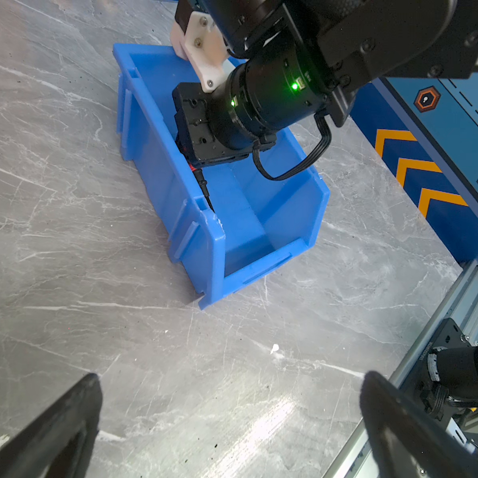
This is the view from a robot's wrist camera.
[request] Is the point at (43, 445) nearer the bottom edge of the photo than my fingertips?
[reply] yes
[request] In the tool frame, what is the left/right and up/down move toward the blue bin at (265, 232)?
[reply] right: 4.7 cm, down: 7.7 cm
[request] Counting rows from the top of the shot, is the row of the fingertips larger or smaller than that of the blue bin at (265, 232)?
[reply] larger
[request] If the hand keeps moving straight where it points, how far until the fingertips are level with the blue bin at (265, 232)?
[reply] 27.5 cm
